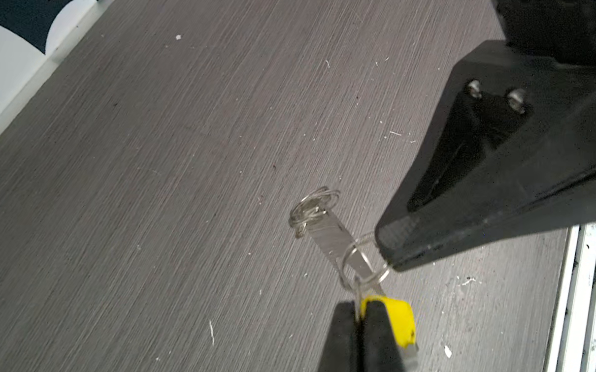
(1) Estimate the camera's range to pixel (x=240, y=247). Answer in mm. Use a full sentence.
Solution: From the lens, pixel (x=240, y=247) is about 427 mm away.
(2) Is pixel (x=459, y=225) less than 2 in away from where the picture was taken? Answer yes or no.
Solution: No
